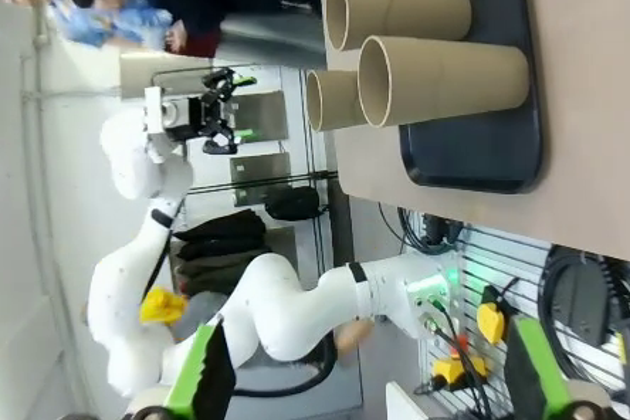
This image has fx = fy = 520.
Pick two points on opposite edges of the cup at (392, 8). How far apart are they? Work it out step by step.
Physical span ≈ 17.0 cm
Endpoints: (324, 15), (468, 2)
Span in pixels = √((468 - 324)² + (15 - 2)²) = 145 px
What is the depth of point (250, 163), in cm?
417.8
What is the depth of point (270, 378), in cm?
413.9
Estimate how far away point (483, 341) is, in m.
0.908
